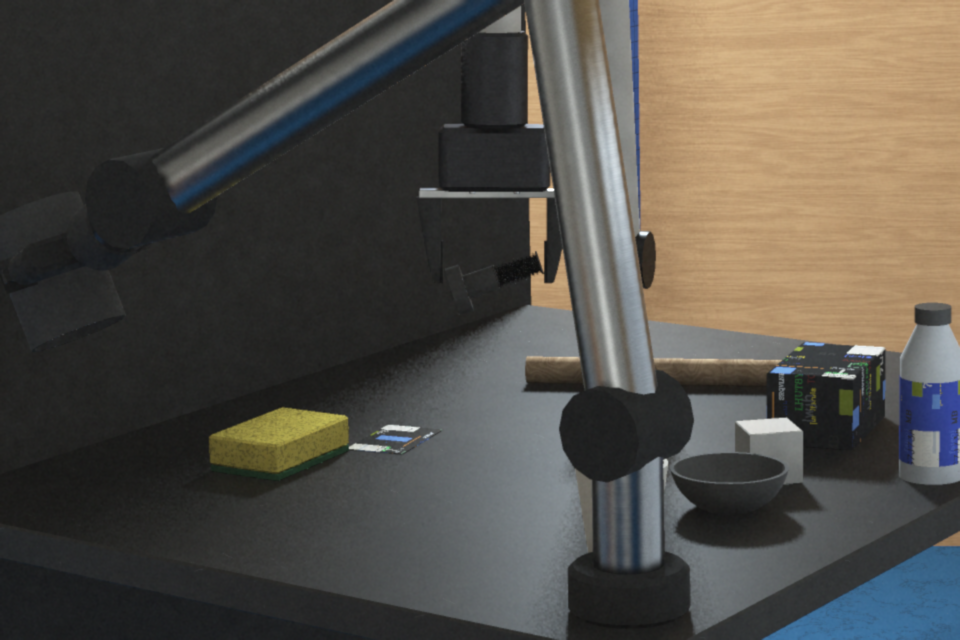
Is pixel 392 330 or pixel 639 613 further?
pixel 392 330

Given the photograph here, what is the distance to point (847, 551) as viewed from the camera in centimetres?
215.7

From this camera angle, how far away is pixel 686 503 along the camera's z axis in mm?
2293

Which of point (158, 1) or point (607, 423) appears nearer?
point (607, 423)

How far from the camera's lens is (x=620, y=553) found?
1996mm

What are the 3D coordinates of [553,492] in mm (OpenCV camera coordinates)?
(60, 141, 2334)

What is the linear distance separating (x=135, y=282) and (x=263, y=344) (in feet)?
0.637

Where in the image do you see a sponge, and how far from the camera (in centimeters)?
(279, 444), 238.4 centimeters

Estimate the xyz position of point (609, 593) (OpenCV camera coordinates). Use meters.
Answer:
(0.090, 0.190, 1.986)

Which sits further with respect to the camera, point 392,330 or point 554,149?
point 392,330

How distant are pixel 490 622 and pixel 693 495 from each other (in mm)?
294

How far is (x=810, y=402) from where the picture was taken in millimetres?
2442

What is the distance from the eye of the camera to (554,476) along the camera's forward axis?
2381 mm

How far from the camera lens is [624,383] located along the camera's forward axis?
1972 mm

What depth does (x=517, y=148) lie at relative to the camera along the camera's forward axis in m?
2.184

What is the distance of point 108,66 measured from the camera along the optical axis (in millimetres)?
2484

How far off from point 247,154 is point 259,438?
41.4 centimetres

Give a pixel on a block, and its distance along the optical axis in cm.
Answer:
(773, 443), 233.0 cm

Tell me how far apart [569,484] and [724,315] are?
107.88 inches
